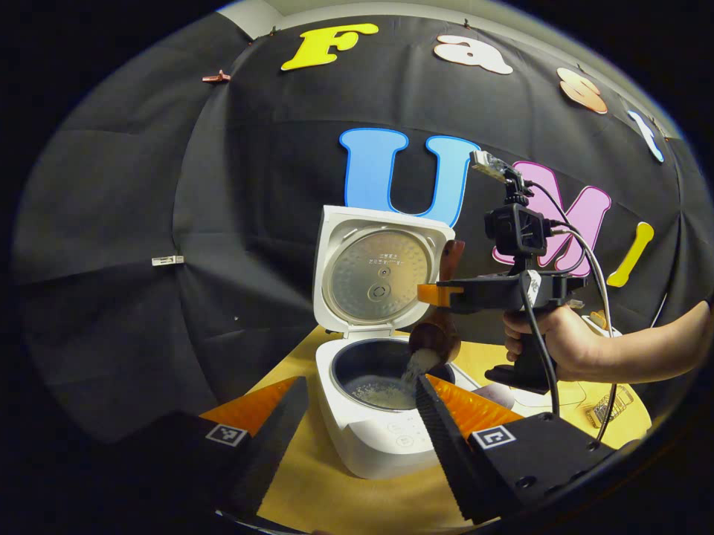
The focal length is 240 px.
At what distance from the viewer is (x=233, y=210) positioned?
0.63m

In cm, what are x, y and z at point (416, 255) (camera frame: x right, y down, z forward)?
(10.4, -2.4, 41.1)

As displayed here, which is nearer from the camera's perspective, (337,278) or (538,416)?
(538,416)

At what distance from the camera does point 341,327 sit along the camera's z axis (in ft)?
1.41

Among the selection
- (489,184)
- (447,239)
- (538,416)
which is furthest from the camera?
(489,184)

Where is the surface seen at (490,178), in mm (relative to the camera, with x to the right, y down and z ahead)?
(315, -244, 468)

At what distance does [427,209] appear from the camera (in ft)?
1.78

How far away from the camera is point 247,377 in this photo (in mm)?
742

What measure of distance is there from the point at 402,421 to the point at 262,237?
0.64 m

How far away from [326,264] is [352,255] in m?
0.04

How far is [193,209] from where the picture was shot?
56.0 cm

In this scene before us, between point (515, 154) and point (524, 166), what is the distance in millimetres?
43

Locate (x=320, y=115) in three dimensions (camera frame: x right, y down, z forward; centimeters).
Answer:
(-9.7, -44.4, 49.2)

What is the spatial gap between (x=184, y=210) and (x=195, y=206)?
0.115ft

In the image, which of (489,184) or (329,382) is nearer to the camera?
(329,382)

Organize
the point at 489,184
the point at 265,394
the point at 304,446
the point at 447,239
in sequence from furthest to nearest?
the point at 489,184 → the point at 447,239 → the point at 304,446 → the point at 265,394

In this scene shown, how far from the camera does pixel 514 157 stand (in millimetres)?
430

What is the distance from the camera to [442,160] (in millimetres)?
482

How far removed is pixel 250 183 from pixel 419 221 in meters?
0.50

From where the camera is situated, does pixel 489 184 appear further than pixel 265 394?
Yes

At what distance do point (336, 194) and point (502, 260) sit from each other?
1.549ft

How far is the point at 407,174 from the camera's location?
0.52 m

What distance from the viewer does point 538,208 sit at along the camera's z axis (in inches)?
17.79
